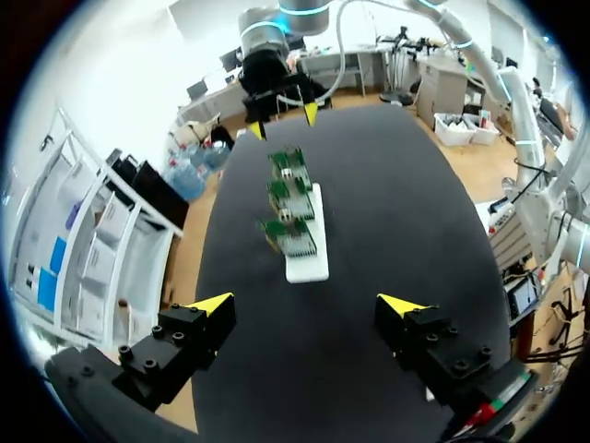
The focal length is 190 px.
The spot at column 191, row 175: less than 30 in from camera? No
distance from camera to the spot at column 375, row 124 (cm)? 56 cm
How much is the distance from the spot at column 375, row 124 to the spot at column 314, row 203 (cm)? 39 cm
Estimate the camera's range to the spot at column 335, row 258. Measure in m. 0.36 m
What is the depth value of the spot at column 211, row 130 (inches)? 74 in
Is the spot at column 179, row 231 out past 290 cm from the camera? No
